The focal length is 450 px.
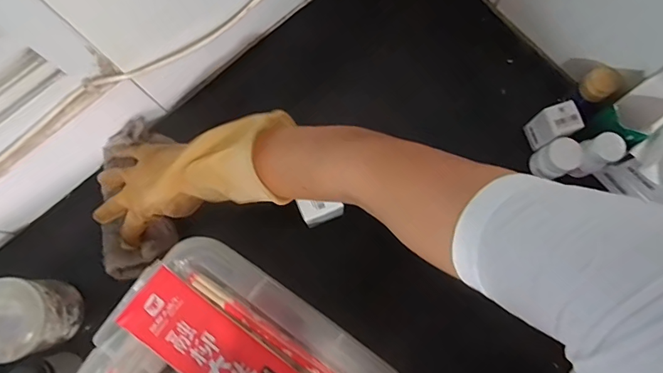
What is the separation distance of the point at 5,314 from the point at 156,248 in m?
0.17

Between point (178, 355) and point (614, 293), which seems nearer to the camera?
point (614, 293)

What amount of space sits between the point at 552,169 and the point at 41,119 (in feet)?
1.99

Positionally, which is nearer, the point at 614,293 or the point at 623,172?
the point at 614,293

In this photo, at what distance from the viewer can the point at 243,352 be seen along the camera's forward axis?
38.4 cm

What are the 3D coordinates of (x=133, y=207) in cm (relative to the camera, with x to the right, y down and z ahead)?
(-22.9, 2.4, 52.9)

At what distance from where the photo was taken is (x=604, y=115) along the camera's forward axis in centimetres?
52.5

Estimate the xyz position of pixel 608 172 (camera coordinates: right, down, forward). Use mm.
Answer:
(362, -18, 575)

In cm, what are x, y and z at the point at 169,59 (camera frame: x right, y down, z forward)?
(-19.1, -15.0, 53.8)

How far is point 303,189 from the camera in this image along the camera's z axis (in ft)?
1.30

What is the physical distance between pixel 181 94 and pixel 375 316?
0.49 meters

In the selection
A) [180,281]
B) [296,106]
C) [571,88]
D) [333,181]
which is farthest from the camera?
[296,106]

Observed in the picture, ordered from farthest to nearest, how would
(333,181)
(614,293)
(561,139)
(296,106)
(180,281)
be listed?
1. (296,106)
2. (561,139)
3. (180,281)
4. (333,181)
5. (614,293)

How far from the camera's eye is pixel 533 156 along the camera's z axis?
0.59 meters

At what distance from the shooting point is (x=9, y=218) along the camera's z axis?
1.959 ft

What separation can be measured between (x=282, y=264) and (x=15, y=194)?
1.317 ft

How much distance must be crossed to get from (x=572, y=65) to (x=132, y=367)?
64.1 centimetres

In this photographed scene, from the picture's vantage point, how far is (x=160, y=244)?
56.0 cm

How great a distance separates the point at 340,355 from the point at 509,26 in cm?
52.7

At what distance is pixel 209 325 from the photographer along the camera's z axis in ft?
1.28

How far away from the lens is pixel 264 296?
416 mm

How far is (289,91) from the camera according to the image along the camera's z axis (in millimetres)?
759

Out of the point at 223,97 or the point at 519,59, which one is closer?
the point at 519,59
